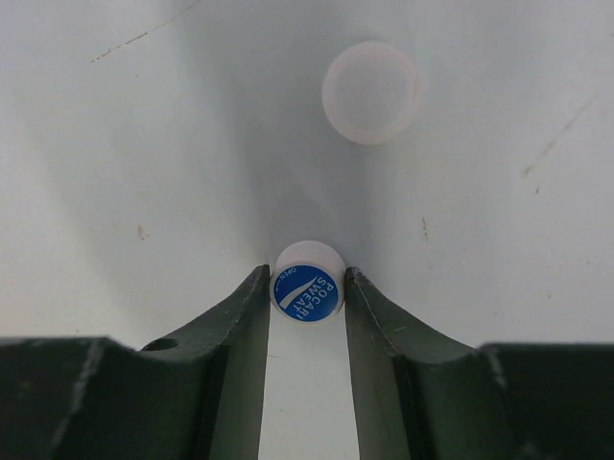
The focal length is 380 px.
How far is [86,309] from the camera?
0.180m

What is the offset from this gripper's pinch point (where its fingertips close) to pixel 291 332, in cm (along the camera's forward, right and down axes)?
(1.3, -0.8, 2.6)

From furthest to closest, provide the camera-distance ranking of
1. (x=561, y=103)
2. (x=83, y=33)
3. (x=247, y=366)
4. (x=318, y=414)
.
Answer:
(x=318, y=414) > (x=83, y=33) > (x=561, y=103) > (x=247, y=366)

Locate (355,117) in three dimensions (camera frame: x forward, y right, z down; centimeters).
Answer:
(13.0, 1.5, -4.0)

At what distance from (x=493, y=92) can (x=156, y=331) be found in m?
0.170

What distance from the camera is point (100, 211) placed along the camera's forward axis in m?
0.161

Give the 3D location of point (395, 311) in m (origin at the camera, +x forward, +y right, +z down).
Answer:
(0.097, 0.022, 0.021)

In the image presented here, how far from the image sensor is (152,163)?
15.0 cm

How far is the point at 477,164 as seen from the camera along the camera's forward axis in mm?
128

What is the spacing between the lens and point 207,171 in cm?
14.7

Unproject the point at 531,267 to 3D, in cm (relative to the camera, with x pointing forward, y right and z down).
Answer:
(13.6, 8.0, 1.3)

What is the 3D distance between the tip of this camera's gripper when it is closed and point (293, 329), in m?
0.029

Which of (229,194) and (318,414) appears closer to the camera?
(229,194)

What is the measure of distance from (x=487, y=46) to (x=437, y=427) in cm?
11.4

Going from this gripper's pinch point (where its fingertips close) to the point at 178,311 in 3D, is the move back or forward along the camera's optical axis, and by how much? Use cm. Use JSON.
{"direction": "forward", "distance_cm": 2.1}

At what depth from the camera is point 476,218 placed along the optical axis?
13.4cm

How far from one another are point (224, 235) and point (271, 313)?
3.9 centimetres

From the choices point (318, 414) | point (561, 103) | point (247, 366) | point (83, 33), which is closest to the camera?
point (247, 366)

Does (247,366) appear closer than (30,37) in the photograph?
Yes

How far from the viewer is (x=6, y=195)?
0.168 meters

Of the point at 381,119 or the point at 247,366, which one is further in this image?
the point at 381,119

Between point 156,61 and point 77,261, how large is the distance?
9.8cm

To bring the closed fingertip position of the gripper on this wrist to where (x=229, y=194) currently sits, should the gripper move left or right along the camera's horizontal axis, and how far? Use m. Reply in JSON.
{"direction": "left", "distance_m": 0.031}

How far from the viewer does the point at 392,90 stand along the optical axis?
12.5 cm

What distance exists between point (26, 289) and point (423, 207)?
0.628ft

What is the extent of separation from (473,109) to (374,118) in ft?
0.106

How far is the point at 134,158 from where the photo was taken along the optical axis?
5.93 inches
